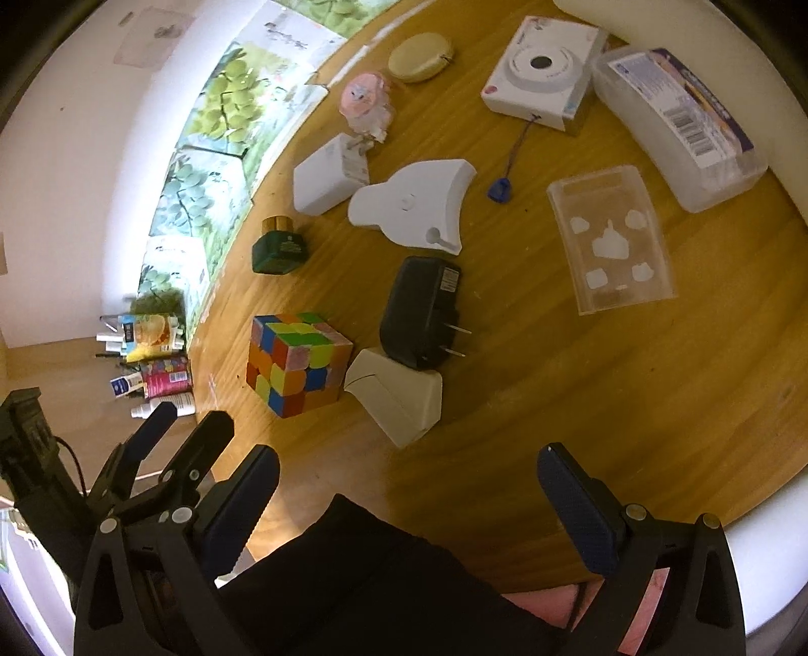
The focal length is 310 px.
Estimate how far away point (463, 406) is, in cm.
17.7
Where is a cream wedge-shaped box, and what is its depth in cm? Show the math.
Location: (399, 396)
Endpoints: (362, 349), (433, 426)
Span in the image = √((433 − 362)² + (426 − 349)²) = 105 px
Real span ≈ 6.1 cm
Distance from the camera = focal length × real span / span in the image = 310 × 6.1 / 105 = 18.0 cm
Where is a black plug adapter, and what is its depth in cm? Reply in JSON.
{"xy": [423, 313], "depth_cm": 15.6}
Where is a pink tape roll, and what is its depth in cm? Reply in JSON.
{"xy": [365, 104], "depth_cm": 17.2}
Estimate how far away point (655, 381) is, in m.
0.115
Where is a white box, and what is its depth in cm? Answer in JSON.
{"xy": [329, 174], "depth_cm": 18.3}
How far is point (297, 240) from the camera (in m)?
0.230
